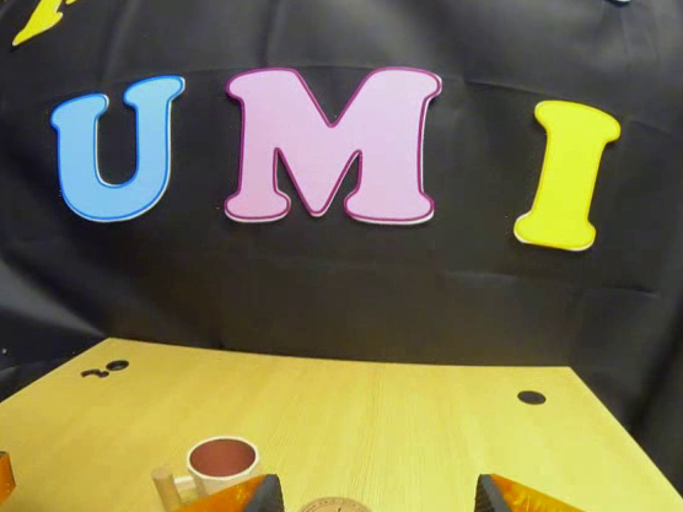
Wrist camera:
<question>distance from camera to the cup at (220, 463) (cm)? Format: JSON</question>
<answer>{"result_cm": 35.3}</answer>
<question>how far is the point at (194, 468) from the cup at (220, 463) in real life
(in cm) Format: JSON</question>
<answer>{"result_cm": 4.1}</answer>
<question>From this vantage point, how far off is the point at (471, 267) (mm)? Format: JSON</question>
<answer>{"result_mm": 684}</answer>
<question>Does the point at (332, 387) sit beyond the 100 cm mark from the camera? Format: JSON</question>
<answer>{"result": false}</answer>
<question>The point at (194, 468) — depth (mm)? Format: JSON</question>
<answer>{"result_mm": 319}</answer>
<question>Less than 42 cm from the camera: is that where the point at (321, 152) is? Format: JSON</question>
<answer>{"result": false}</answer>
